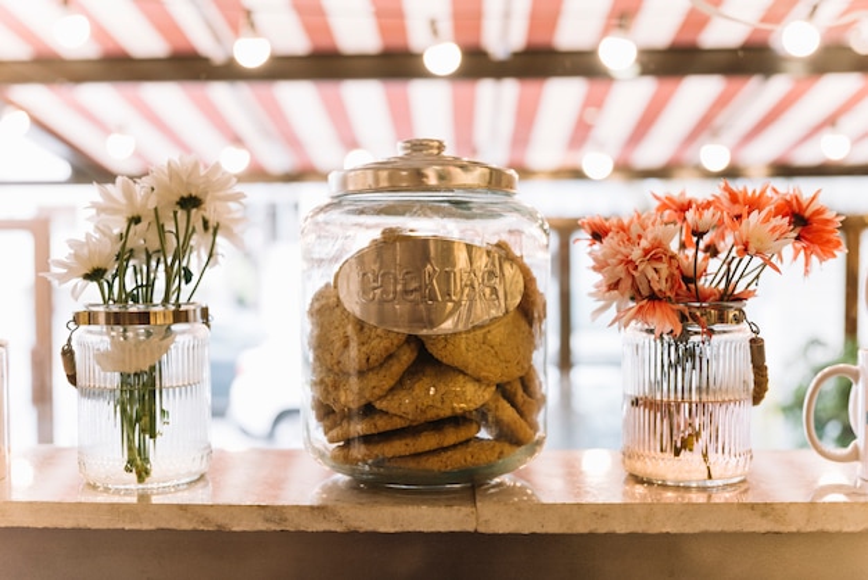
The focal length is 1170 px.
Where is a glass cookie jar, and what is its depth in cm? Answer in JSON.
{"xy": [423, 322], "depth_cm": 91.1}
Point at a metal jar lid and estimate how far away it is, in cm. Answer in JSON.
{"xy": [422, 172], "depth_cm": 93.6}
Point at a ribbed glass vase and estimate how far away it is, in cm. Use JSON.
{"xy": [689, 398], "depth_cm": 97.5}
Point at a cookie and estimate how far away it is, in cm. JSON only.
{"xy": [405, 440], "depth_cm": 92.3}
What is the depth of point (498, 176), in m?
0.962
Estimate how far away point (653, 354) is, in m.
0.985
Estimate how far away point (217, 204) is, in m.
1.013
